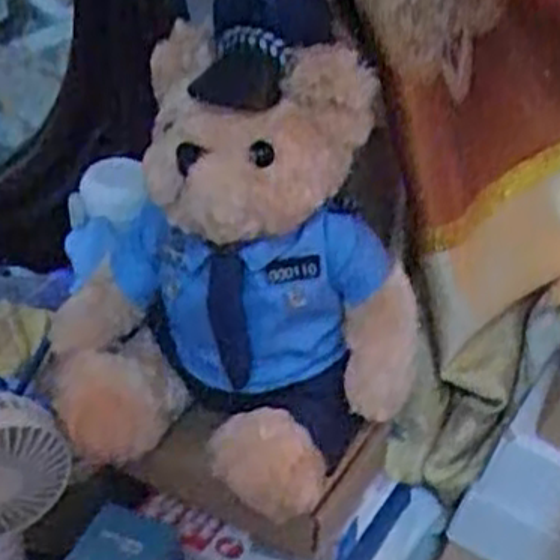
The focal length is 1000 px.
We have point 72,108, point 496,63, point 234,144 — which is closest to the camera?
point 234,144

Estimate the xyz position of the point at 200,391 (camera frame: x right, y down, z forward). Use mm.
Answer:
(-49, 68, 608)

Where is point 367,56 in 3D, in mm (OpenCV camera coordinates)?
(45, -115, 544)

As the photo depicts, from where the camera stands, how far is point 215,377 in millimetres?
601

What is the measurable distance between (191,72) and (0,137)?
0.51 meters

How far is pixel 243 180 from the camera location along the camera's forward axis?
504 millimetres

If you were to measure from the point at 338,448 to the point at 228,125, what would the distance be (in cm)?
20.1

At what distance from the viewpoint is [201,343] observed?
59.9 cm

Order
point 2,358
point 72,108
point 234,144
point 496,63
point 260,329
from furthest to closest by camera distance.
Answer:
point 72,108 > point 2,358 > point 496,63 > point 260,329 > point 234,144

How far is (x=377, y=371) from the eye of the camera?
56.7 centimetres

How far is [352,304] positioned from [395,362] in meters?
0.05

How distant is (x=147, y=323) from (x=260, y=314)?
9.2cm

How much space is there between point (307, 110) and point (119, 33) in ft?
1.37

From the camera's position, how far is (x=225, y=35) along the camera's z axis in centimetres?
52.9

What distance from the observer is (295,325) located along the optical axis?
0.58 meters

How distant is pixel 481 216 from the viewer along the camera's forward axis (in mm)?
616

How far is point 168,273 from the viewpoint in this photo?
23.21 inches

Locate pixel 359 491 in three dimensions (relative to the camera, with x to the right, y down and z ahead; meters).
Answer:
(0.052, 0.138, 0.642)

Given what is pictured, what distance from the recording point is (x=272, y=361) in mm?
588

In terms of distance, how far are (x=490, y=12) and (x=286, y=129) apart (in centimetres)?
21.1

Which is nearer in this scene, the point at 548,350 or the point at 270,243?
the point at 270,243

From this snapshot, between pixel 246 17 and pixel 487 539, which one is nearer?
pixel 246 17

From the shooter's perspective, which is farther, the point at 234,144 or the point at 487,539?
the point at 487,539
